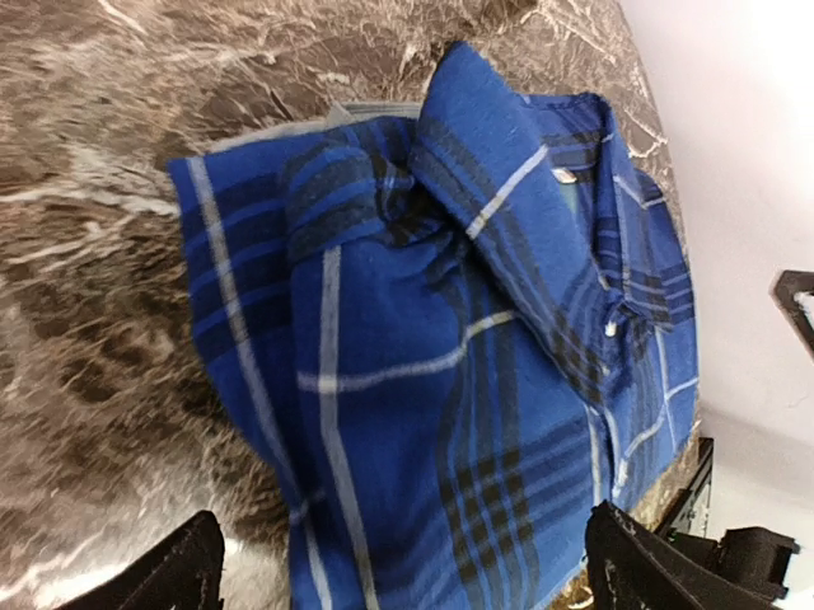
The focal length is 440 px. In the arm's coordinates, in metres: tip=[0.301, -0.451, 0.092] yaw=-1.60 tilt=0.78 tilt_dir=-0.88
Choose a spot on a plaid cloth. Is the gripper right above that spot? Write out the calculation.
Plaid cloth: at (453, 355)
Spot straight below the gripper: (389, 528)
Offset right in the image ≈ 0.015 m
Offset up in the image ≈ 0.042 m
Image right, in the arm's axes = (cos(yaw), sin(yaw)) = (cos(-1.60), sin(-1.60)) = (-0.029, -1.000)
Image up, in the arm's axes = (-sin(yaw), cos(yaw)) = (1.000, -0.029)
Move = offset right × image right + offset up × image up = 0.015 × (-0.029, -1.000) + 0.042 × (1.000, -0.029) = (0.042, -0.016) m
New position = tip + move = (0.301, -0.451) + (0.042, -0.016) = (0.343, -0.467) m
Distance to move = √(0.042² + (-0.016)²) = 0.045 m
Lined up (within 0.02 m)? 0.045 ≥ 0.02, so no
